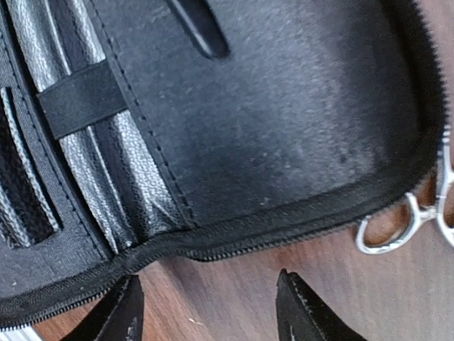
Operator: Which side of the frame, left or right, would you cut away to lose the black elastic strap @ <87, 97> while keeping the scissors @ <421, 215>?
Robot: left
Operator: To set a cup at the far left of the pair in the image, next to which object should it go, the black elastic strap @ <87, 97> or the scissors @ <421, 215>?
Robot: the black elastic strap
